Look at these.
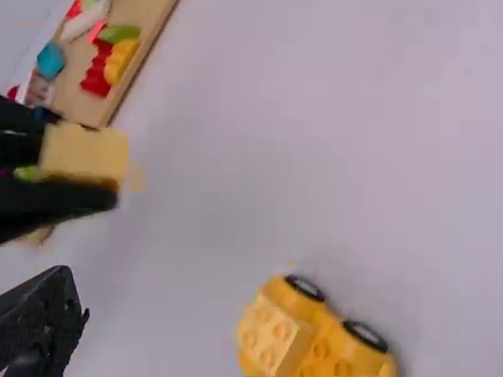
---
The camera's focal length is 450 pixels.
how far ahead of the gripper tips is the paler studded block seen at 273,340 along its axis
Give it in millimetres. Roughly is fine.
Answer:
98 mm.
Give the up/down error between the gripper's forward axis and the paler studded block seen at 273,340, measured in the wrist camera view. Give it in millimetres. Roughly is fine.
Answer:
Down by 140 mm.
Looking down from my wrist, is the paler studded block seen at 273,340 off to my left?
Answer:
Yes.
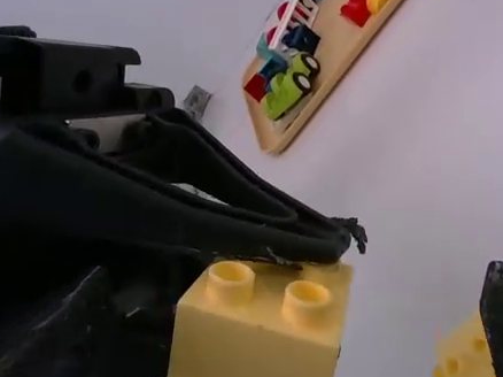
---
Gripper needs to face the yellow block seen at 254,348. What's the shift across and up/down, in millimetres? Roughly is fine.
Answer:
Left by 9 mm, down by 4 mm.
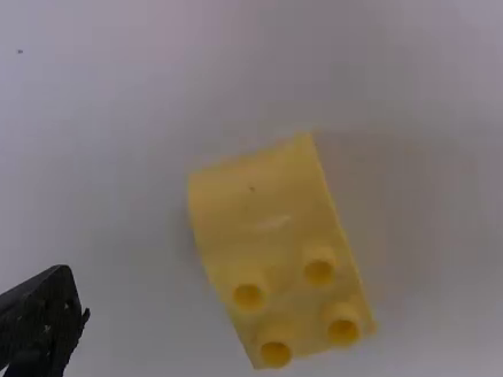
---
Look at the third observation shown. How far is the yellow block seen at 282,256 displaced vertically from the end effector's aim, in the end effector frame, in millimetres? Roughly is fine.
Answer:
Up by 5 mm.
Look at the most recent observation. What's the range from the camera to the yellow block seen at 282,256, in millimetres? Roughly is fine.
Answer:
96 mm.
